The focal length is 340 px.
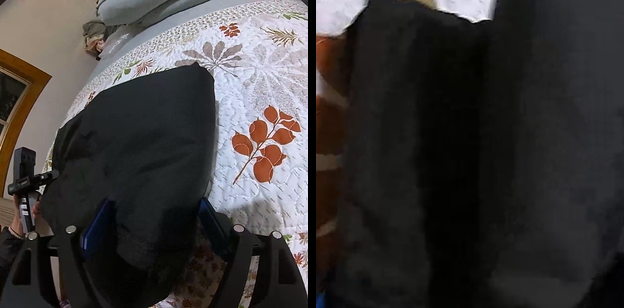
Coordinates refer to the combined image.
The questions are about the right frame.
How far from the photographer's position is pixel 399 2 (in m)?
0.120

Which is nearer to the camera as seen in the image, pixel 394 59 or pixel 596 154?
pixel 596 154

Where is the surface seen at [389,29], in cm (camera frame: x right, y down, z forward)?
(-2.9, -4.4, 11.3)

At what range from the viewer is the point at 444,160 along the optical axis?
0.342 ft

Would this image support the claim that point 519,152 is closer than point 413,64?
Yes

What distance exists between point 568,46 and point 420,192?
0.190ft

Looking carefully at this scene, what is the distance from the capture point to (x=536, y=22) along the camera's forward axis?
84 mm

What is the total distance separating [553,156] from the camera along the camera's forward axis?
8.1 centimetres

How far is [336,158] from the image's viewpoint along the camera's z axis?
12.7 centimetres

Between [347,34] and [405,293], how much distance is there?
0.385 feet

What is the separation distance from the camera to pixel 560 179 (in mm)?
81

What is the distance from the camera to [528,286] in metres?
0.078

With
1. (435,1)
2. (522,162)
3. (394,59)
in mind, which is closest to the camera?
(522,162)

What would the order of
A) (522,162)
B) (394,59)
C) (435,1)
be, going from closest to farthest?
(522,162), (394,59), (435,1)

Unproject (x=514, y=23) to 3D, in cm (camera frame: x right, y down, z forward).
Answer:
(1.2, -3.5, 8.7)

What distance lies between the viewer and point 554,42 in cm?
8.4

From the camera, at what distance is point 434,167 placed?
0.103 meters

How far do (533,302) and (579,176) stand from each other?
0.034m

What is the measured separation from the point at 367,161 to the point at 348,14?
95mm

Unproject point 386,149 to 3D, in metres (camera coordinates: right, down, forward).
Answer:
(-0.025, -0.001, 0.100)

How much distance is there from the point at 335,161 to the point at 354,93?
0.034 m

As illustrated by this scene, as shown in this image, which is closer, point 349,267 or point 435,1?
point 349,267
